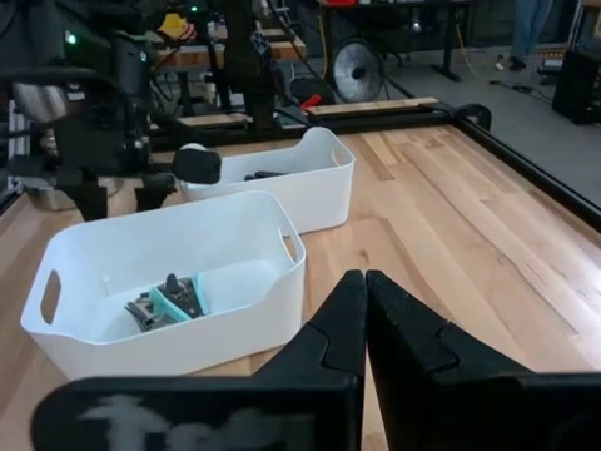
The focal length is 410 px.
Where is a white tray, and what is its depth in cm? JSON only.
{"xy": [214, 237], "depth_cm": 40.5}
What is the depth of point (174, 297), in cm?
34.7
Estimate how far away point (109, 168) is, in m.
0.362
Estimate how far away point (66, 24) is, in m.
0.299
